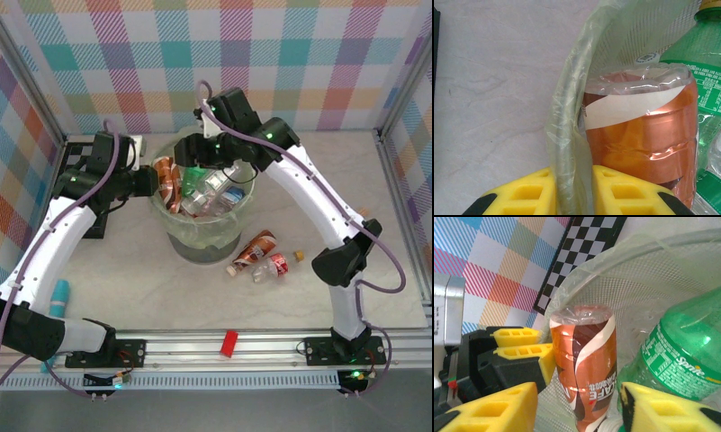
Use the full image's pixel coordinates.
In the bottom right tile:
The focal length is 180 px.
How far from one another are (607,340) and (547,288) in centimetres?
47.2

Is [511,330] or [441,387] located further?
[511,330]

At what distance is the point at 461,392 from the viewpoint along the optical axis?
122 millimetres

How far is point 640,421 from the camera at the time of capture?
66 mm

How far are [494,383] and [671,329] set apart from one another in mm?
141

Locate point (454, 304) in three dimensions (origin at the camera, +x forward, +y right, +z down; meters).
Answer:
(0.114, -0.079, -0.013)

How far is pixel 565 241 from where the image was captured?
0.566 meters

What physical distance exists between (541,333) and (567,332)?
5.8 cm

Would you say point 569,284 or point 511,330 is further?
point 511,330

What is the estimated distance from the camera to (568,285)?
6.55 inches

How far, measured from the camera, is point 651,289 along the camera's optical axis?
0.168 meters

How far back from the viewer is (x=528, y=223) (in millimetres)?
566

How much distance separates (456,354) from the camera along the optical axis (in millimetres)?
145

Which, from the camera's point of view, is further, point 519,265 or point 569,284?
point 519,265

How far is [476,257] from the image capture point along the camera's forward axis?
1.634ft

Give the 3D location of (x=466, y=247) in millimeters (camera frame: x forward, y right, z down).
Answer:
(474, -295, -211)

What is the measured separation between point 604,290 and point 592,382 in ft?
0.289
